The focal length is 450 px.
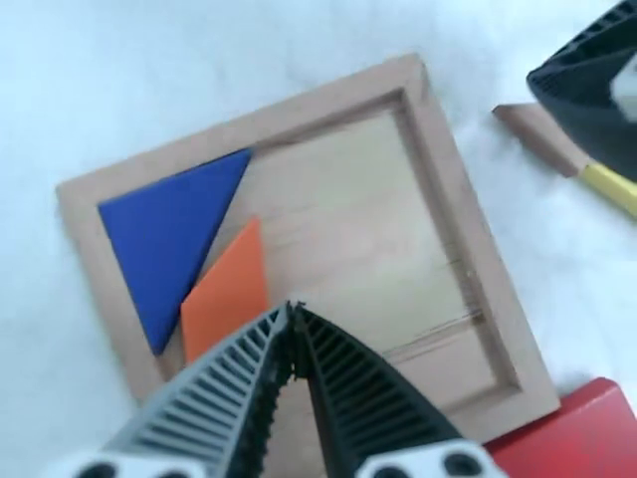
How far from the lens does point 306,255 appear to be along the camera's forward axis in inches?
5.71

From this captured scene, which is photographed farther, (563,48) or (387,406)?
(563,48)

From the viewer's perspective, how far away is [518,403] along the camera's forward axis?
14.0cm

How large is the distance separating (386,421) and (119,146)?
0.12 metres

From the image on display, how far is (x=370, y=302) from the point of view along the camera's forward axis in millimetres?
146

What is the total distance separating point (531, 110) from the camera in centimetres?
14.7

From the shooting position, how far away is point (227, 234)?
0.14 meters

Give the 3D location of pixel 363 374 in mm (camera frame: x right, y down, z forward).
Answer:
(10, 30, 100)

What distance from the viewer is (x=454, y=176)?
0.472 feet

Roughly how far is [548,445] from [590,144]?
0.10 meters

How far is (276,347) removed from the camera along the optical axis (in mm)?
113

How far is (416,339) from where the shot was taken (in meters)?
0.14

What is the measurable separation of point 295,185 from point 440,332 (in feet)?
0.22

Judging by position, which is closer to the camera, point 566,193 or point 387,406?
point 387,406

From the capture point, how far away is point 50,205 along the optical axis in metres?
0.14

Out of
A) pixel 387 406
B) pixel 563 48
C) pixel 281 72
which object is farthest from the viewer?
pixel 281 72

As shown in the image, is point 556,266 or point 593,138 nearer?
point 593,138

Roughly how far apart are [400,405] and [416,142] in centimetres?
8.6

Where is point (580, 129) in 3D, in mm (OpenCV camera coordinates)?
(56, -24, 97)

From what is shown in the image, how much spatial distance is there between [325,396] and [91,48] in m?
0.13

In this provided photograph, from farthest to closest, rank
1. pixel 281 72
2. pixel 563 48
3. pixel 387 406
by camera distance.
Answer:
pixel 281 72 > pixel 563 48 > pixel 387 406

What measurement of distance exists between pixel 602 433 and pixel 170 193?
15.4 centimetres

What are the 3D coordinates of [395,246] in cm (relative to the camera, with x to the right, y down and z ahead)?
(2.5, 0.2, 14.7)
